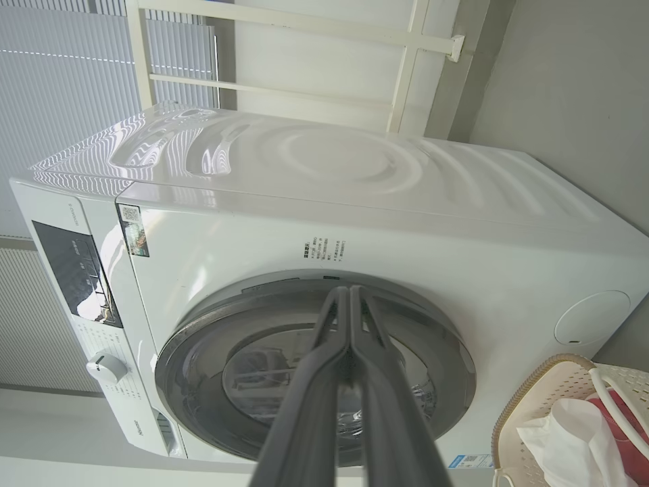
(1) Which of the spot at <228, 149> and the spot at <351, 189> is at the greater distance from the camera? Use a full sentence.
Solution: As for the spot at <228, 149> and the spot at <351, 189>, the farther away is the spot at <228, 149>.
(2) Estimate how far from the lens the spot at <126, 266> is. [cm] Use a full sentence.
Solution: From where the picture was taken, the spot at <126, 266> is about 41.0 cm away.
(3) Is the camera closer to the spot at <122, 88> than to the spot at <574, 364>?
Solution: no
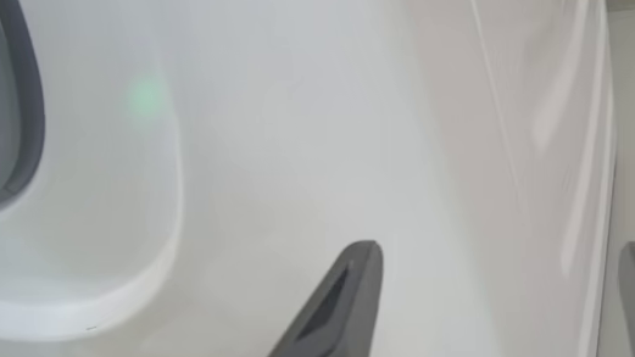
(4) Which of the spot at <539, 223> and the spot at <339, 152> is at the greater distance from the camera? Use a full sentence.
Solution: As for the spot at <539, 223> and the spot at <339, 152>, the farther away is the spot at <539, 223>.
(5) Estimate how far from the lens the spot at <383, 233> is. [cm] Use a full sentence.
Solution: From where the picture was taken, the spot at <383, 233> is about 20.7 cm away.
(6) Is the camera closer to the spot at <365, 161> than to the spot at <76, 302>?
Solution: yes
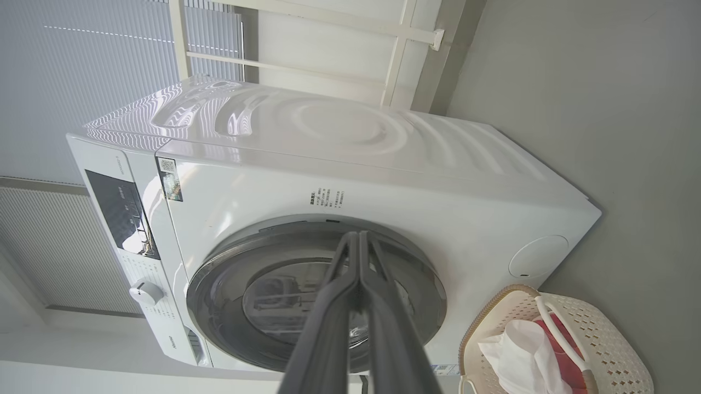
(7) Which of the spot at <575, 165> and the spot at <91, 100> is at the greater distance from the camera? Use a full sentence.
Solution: As for the spot at <575, 165> and the spot at <91, 100>, the farther away is the spot at <91, 100>.
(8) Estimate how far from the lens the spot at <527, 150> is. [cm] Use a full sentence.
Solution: From where the picture was taken, the spot at <527, 150> is about 65.2 cm away.
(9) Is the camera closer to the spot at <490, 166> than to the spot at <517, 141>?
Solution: yes
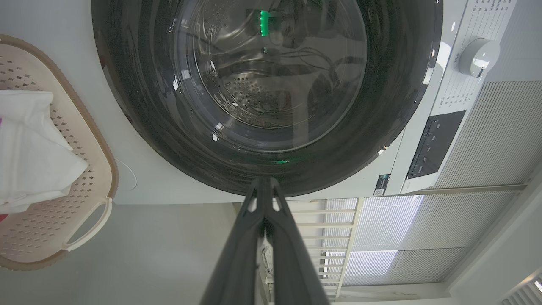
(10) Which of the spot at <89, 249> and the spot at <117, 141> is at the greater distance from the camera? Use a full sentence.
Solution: As for the spot at <89, 249> and the spot at <117, 141>, the farther away is the spot at <89, 249>.
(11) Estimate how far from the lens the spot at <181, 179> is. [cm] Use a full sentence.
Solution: From where the picture was taken, the spot at <181, 179> is about 45.5 cm away.
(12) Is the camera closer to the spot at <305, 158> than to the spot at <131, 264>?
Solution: yes
